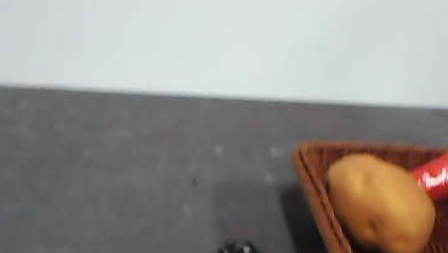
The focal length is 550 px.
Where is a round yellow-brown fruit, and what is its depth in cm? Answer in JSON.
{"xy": [379, 202], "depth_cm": 39.2}
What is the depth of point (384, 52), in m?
0.775
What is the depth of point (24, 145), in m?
0.571
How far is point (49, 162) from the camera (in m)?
0.538
